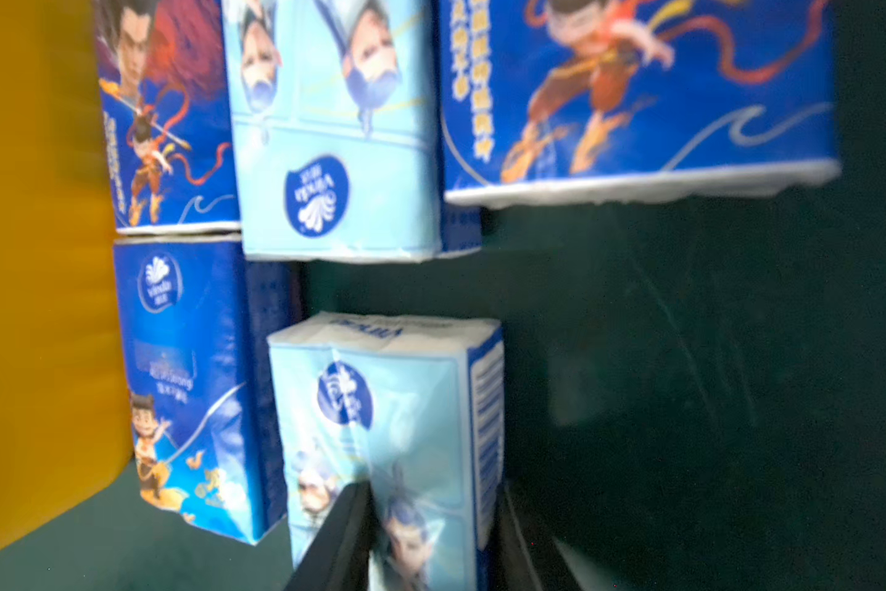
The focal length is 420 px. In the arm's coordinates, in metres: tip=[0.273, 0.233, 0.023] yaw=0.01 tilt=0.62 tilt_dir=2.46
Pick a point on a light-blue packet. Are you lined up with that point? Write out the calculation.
Light-blue packet: pixel (393, 401)
Going straight down, the gripper lands at: (417, 516)
Error right in the image: about -0.001 m
Error up in the image: about 0.029 m
Image right, in the arm's axes = (cos(yaw), sin(yaw)) = (cos(0.01), sin(0.01)) = (1.000, 0.010)
Image up, in the arm's axes = (-sin(yaw), cos(yaw)) = (-0.010, 1.000)
Move = error right * image right + error up * image up = -0.001 * (1.000, 0.010) + 0.029 * (-0.010, 1.000) = (-0.001, 0.029) m
New position = tip + move = (0.273, 0.233) + (-0.001, 0.029) = (0.272, 0.262) m
Distance to move = sqrt((-0.001)^2 + 0.029^2) = 0.029 m
Lined up (within 0.02 m)? 0.029 >= 0.02, so no
